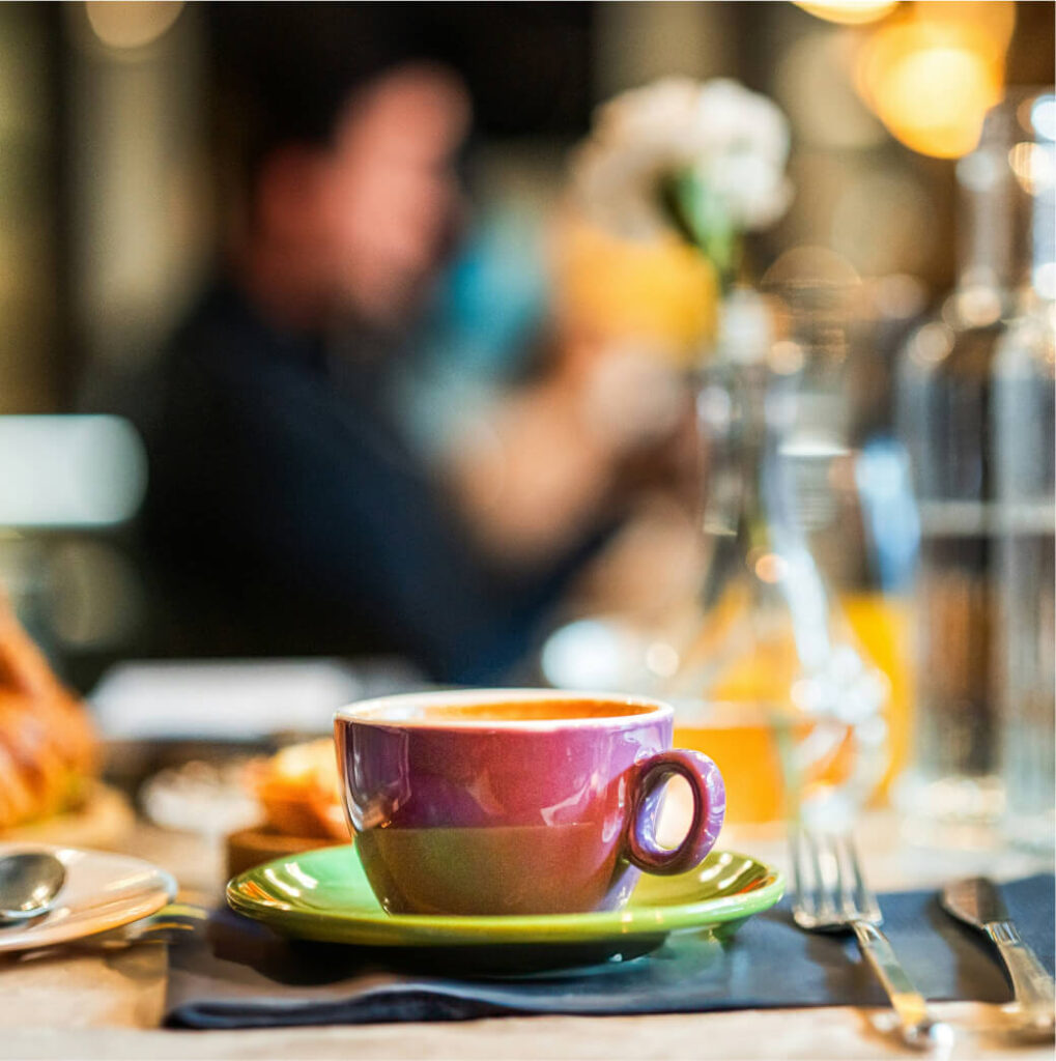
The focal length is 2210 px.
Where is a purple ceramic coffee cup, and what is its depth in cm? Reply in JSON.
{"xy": [516, 798], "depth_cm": 61.5}
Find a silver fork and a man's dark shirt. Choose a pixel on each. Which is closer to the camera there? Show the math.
Silver fork: pixel (862, 917), depth ≈ 65.4 cm
Man's dark shirt: pixel (313, 513), depth ≈ 225.2 cm
Comparison: 65.4 < 225.2
Answer: silver fork
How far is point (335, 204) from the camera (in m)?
2.244
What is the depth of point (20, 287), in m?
3.284
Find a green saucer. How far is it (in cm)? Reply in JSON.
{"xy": [508, 940], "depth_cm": 58.4}
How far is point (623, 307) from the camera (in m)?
3.266
